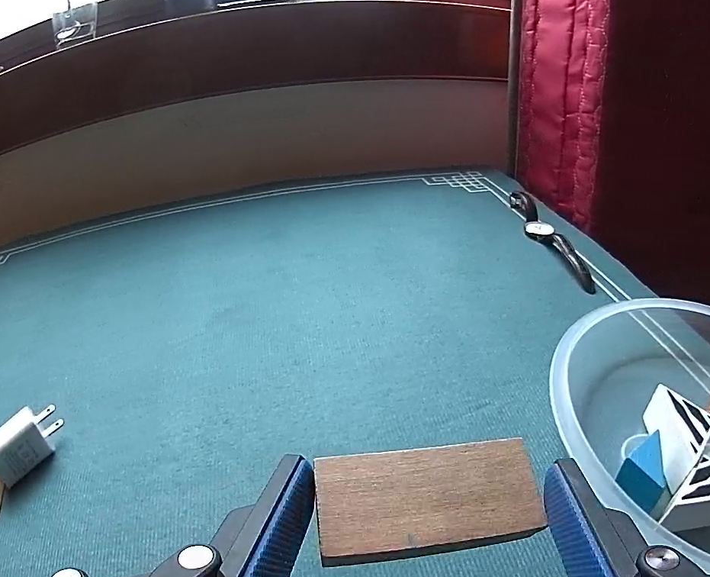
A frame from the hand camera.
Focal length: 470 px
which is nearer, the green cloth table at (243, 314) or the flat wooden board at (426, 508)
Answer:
That would be the flat wooden board.
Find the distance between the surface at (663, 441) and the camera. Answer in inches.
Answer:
7.9 inches.
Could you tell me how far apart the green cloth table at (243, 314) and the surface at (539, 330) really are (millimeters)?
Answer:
My estimate is 222 millimeters.
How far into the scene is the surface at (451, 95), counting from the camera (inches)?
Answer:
The surface at (451, 95) sits about 24.0 inches away.
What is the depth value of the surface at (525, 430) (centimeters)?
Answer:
The surface at (525, 430) sits about 24.4 centimeters away.
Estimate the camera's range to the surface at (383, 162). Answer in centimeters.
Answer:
About 63.7 centimeters from the camera.
